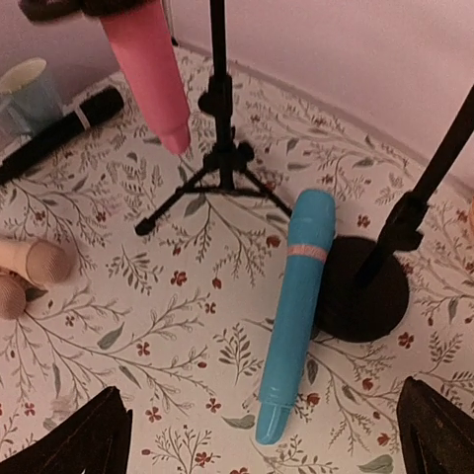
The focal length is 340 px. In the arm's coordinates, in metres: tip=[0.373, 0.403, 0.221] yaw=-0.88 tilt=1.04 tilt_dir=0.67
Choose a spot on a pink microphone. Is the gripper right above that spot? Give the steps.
Pink microphone: pixel (134, 24)
Where the gripper would land: (256, 425)
Error right in the image ≈ -0.062 m
Error up in the image ≈ 0.155 m
Image right, in the arm's axes = (cos(yaw), sin(yaw)) = (cos(-0.88), sin(-0.88)) = (0.637, -0.771)
Image up, in the arm's axes = (-sin(yaw), cos(yaw)) = (0.771, 0.637)
Move = error right × image right + error up × image up = -0.062 × (0.637, -0.771) + 0.155 × (0.771, 0.637) = (0.080, 0.147) m
Goal = tip + move = (0.373, 0.403) + (0.080, 0.147) = (0.453, 0.550) m
Length of the move = √(0.080² + 0.147²) = 0.167 m
Lined up (within 0.02 m)? 0.167 ≥ 0.02, so no
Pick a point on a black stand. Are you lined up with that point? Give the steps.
Black stand: pixel (226, 158)
Where the gripper would land: (256, 425)
Error right in the image ≈ -0.026 m
Error up in the image ≈ 0.232 m
Image right, in the arm's axes = (cos(yaw), sin(yaw)) = (cos(-0.88), sin(-0.88)) = (0.637, -0.771)
Image up, in the arm's axes = (-sin(yaw), cos(yaw)) = (0.771, 0.637)
Move = error right × image right + error up × image up = -0.026 × (0.637, -0.771) + 0.232 × (0.771, 0.637) = (0.162, 0.168) m
Goal = tip + move = (0.373, 0.403) + (0.162, 0.168) = (0.535, 0.571) m
Length of the move = √(0.162² + 0.168²) = 0.233 m
Lined up (within 0.02 m)? 0.233 ≥ 0.02, so no
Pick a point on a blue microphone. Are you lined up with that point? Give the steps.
Blue microphone: pixel (312, 224)
Where the gripper would land: (256, 425)
Error right in the image ≈ 0.052 m
Error up in the image ≈ 0.167 m
Image right, in the arm's axes = (cos(yaw), sin(yaw)) = (cos(-0.88), sin(-0.88)) = (0.637, -0.771)
Image up, in the arm's axes = (-sin(yaw), cos(yaw)) = (0.771, 0.637)
Move = error right × image right + error up × image up = 0.052 × (0.637, -0.771) + 0.167 × (0.771, 0.637) = (0.162, 0.066) m
Goal = tip + move = (0.373, 0.403) + (0.162, 0.066) = (0.535, 0.469) m
Length of the move = √(0.162² + 0.066²) = 0.175 m
Lined up (within 0.02 m)? 0.175 ≥ 0.02, so no
